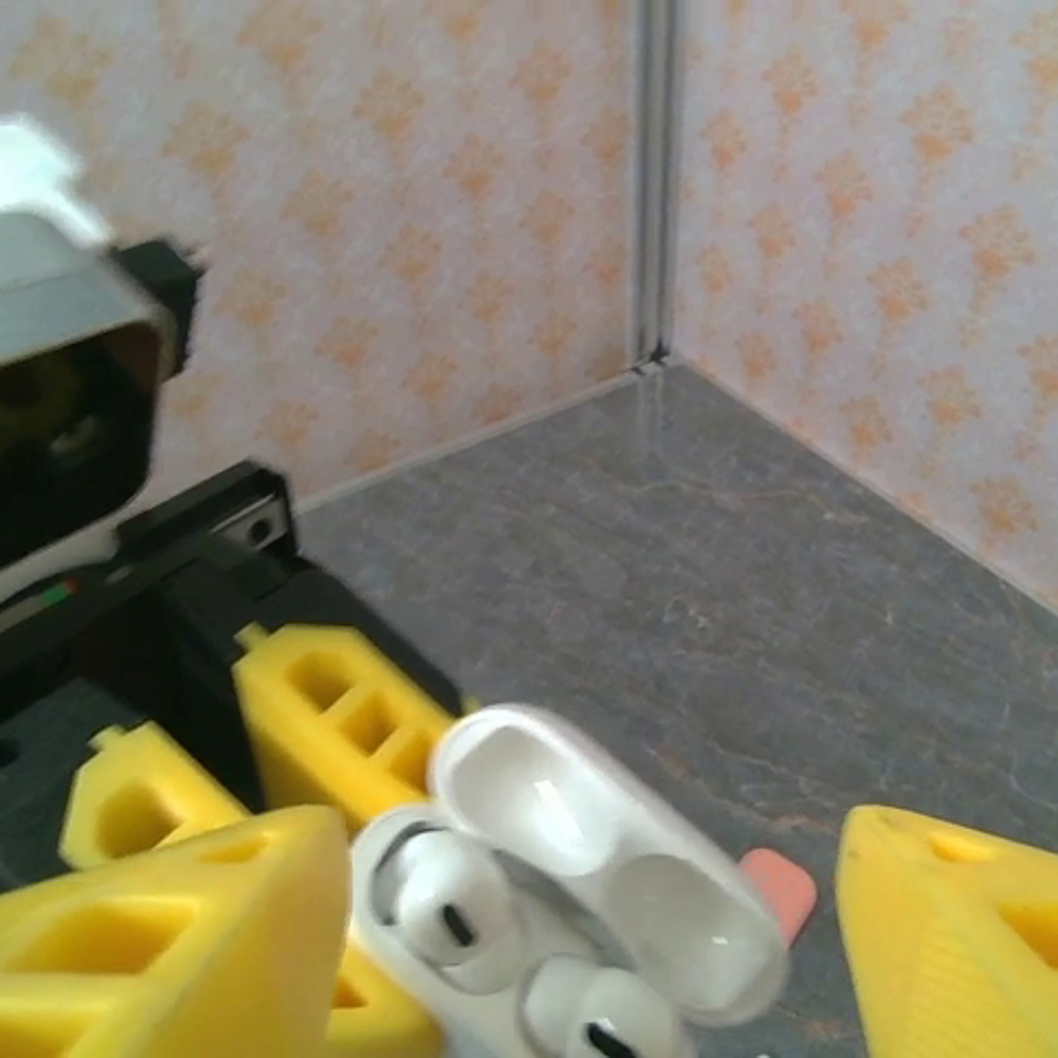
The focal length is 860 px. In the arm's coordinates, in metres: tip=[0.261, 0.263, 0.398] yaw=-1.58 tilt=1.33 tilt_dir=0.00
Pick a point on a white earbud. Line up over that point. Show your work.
White earbud: pixel (580, 1012)
Spot straight below the gripper: (599, 986)
Error right in the image ~ -0.003 m
Error up in the image ~ -0.003 m
Image right, in the arm's axes = (cos(yaw), sin(yaw)) = (cos(-1.58), sin(-1.58)) = (-0.009, -1.000)
Image up, in the arm's axes = (-sin(yaw), cos(yaw)) = (1.000, -0.009)
Move = error right * image right + error up * image up = -0.003 * (-0.009, -1.000) + (-0.003) * (1.000, -0.009) = (-0.003, 0.003) m
New position = tip + move = (0.261, 0.263) + (-0.003, 0.003) = (0.258, 0.266) m
Distance to move = sqrt((-0.003)**2 + 0.003**2) = 0.004 m
Lined up already (within 0.02 m)? 0.004 < 0.02, so yes
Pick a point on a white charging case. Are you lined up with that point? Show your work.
White charging case: pixel (519, 781)
Spot straight below the gripper: (599, 986)
Error right in the image ~ -0.012 m
Error up in the image ~ 0.026 m
Image right, in the arm's axes = (cos(yaw), sin(yaw)) = (cos(-1.58), sin(-1.58)) = (-0.009, -1.000)
Image up, in the arm's axes = (-sin(yaw), cos(yaw)) = (1.000, -0.009)
Move = error right * image right + error up * image up = -0.012 * (-0.009, -1.000) + 0.026 * (1.000, -0.009) = (0.026, 0.012) m
New position = tip + move = (0.261, 0.263) + (0.026, 0.012) = (0.287, 0.275) m
Distance to move = sqrt(0.026**2 + 0.012**2) = 0.029 m
Lined up (within 0.02 m)? 0.029 >= 0.02, so no
